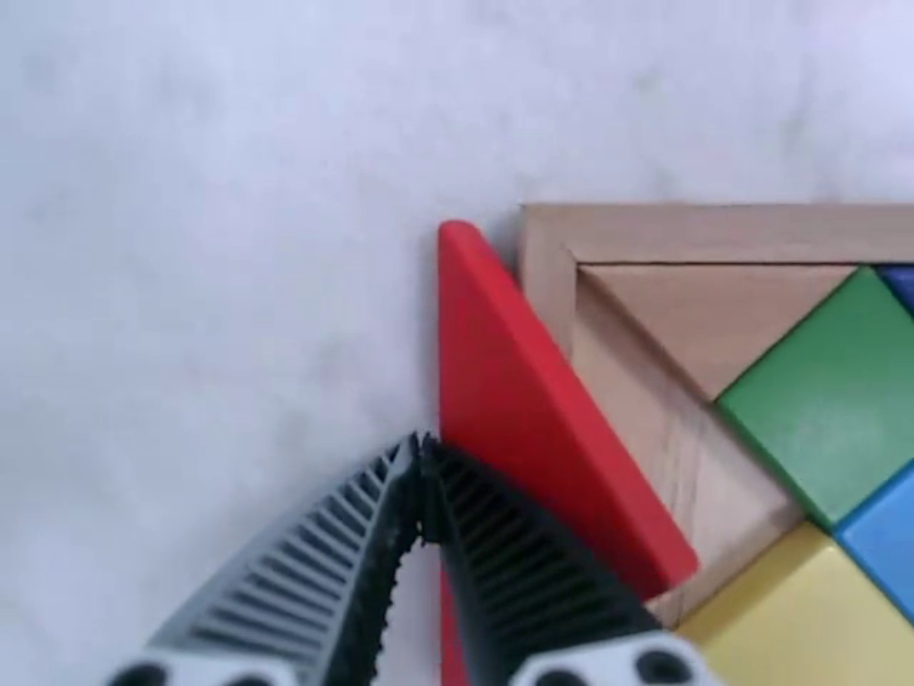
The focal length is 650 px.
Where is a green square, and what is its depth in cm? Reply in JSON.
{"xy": [823, 406], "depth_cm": 10.6}
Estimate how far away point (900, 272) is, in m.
0.102
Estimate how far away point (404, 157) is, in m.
0.101
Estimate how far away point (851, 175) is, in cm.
10.5
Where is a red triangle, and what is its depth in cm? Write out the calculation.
Location: (519, 410)
Opposite edges: (438, 299), (630, 587)
Size in pixels = sqrt((630 - 438)**2 + (587 - 299)**2) = 346 px
Physical size ~ 4.9 cm
Depth = focal length * physical size / size in pixels = 650 * 4.9 / 346 = 9.2 cm
